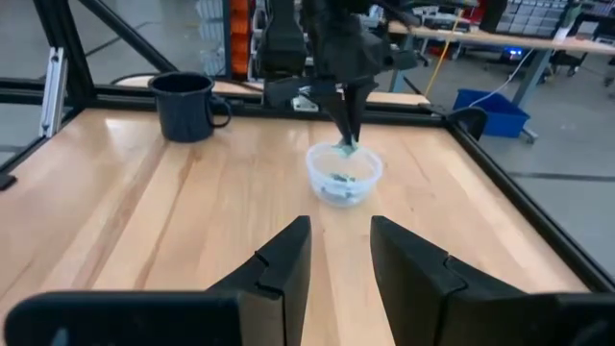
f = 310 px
What lateral and vertical jog brings the TCP onto the line toward the black mug? 7.7 inches to the left and 0.0 inches up
Given the gripper's current pointing direction, how far ahead of the fingertips is the black mug? Approximately 15.1 inches
